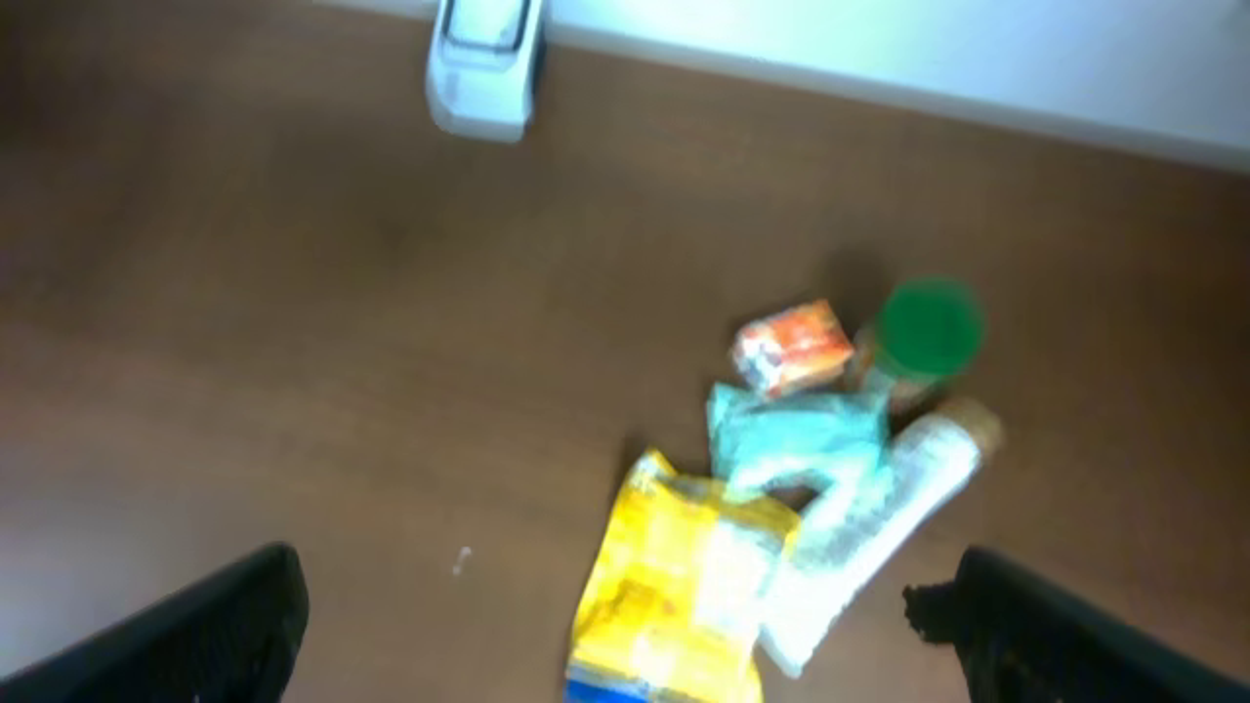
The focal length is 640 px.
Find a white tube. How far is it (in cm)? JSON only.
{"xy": [872, 532], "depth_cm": 42.0}
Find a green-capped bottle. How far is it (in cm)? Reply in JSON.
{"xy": [928, 327], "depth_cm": 42.6}
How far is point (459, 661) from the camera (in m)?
0.422
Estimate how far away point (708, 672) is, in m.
0.412
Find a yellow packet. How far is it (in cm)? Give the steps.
Pixel: (682, 584)
Edges: (590, 572), (751, 603)
Span in pixels = √((751 − 590)² + (603 − 572)²) = 164 px
Physical span ≈ 11.1 cm
Distance = focal length × physical span ÷ span in pixels = 640 × 11.1 ÷ 164 = 43.3 cm
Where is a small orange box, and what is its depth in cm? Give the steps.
Pixel: (793, 346)
Edges: (736, 372), (842, 332)
Span in pixels = √((842 − 736)² + (372 − 332)²) = 113 px
Physical span ≈ 8.6 cm
Distance = focal length × physical span ÷ span in pixels = 640 × 8.6 ÷ 113 = 48.7 cm
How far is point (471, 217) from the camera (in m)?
0.560
